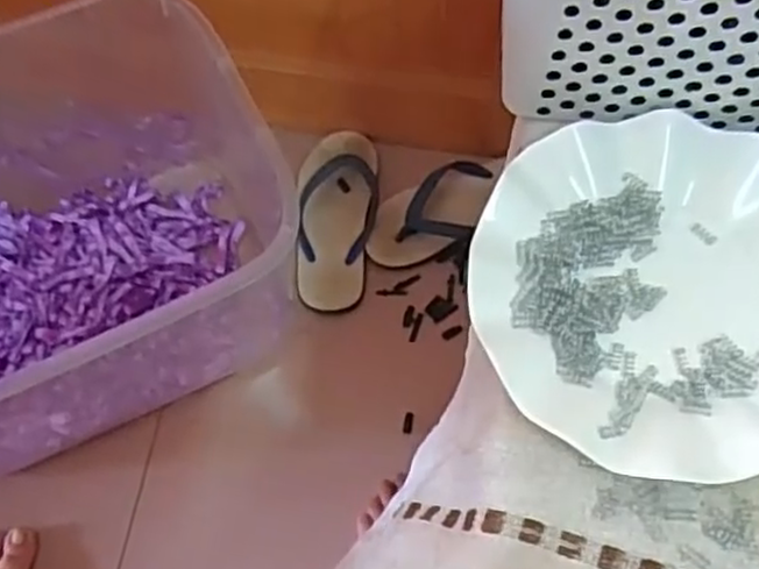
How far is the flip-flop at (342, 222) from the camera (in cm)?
97.0
